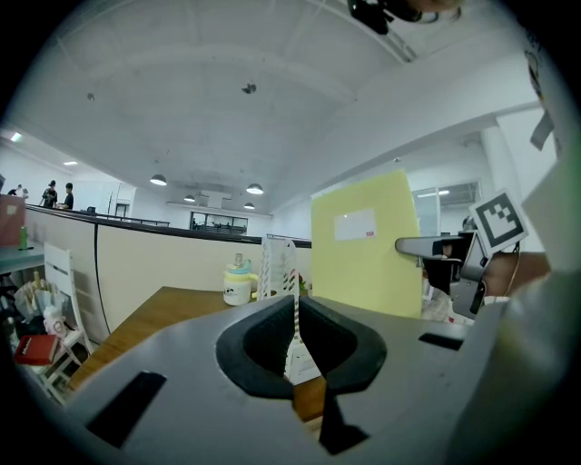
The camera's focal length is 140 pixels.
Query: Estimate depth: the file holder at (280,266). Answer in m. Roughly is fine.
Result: 0.4
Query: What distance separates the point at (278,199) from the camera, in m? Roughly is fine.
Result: 5.2
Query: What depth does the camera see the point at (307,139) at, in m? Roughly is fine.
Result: 3.0
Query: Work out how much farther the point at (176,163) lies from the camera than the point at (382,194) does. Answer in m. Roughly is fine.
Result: 3.3
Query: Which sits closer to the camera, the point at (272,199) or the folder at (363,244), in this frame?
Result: folder at (363,244)
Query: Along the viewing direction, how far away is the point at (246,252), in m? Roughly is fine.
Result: 0.7
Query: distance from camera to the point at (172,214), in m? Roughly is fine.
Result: 5.2
